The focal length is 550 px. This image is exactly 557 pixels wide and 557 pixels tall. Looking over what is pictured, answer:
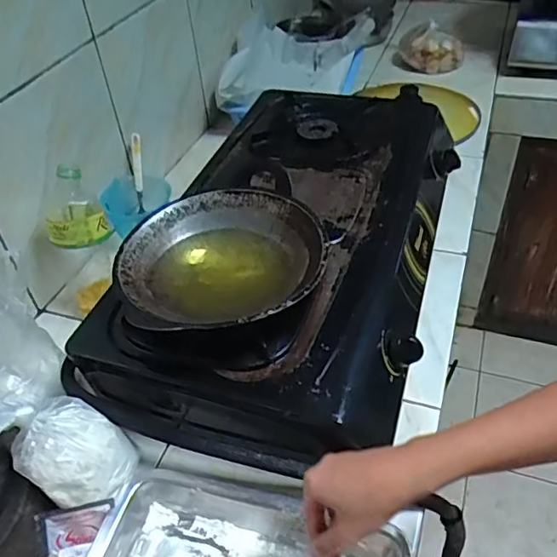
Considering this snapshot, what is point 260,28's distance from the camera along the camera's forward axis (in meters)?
1.31

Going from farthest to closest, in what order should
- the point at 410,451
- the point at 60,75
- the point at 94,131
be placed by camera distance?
the point at 94,131 → the point at 60,75 → the point at 410,451

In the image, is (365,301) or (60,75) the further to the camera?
(60,75)

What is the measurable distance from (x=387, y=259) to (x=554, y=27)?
2.939 feet

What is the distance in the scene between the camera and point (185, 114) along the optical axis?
3.570ft

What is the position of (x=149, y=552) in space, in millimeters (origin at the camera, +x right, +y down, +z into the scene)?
(-133, 283, 566)

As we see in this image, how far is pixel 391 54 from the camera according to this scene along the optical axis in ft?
4.67

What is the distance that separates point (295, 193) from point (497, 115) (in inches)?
28.47

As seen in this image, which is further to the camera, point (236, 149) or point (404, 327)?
point (236, 149)

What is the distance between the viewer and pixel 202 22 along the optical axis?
107.8 centimetres

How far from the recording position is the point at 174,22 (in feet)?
3.29

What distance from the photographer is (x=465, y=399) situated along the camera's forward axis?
1560 mm

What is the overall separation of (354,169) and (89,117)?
0.41m

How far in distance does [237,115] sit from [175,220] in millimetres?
513

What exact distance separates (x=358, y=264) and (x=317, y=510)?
332 millimetres

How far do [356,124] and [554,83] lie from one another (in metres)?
0.59

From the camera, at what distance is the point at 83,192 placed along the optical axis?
2.399 ft

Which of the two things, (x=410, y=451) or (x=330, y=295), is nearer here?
(x=410, y=451)

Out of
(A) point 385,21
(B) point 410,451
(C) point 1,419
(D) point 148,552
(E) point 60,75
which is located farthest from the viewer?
(A) point 385,21

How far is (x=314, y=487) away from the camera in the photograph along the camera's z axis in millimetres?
435

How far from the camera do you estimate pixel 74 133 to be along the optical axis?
2.667 ft

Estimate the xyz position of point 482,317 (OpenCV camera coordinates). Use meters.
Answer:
(0.627, 0.119, 1.684)

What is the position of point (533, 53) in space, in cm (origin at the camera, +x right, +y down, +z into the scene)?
(58.4, -51.6, 125.5)
